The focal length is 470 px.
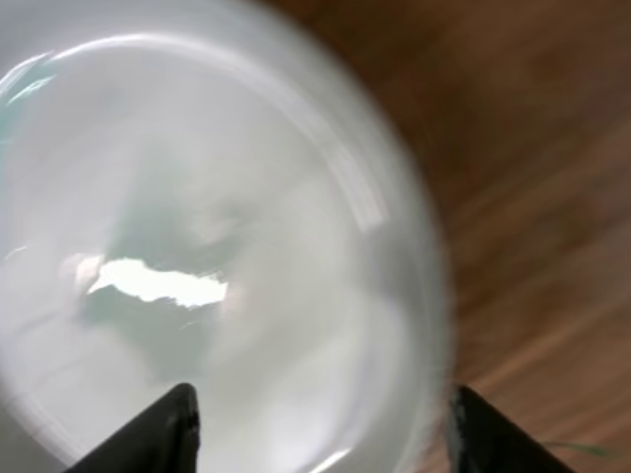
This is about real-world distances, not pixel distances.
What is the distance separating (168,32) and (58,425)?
0.15m

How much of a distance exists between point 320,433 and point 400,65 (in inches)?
4.76

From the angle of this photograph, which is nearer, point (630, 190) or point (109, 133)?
point (630, 190)

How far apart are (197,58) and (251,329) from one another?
8.7cm

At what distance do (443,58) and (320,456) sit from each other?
0.437 ft

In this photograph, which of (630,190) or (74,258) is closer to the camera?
(630,190)

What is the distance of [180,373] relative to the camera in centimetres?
16.6

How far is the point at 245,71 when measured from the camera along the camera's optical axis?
14.2 cm

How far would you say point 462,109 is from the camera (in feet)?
0.45

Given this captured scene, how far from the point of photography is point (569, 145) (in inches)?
5.17

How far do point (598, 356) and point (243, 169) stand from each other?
0.12 meters

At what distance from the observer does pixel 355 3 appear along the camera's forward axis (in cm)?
13.8

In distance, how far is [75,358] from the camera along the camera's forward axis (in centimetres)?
17.3

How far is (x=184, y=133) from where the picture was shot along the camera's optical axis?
149 millimetres

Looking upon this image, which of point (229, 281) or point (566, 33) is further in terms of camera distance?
point (229, 281)

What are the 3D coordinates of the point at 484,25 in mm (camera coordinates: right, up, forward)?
(48, 60, 132)

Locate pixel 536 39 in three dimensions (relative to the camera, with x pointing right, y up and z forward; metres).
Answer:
(0.062, 0.055, 0.129)

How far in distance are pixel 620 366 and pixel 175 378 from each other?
5.66 inches

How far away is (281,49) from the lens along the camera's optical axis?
142mm

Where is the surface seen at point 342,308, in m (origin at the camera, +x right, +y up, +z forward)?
(0.009, -0.023, 0.150)

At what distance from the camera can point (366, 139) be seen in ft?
0.47
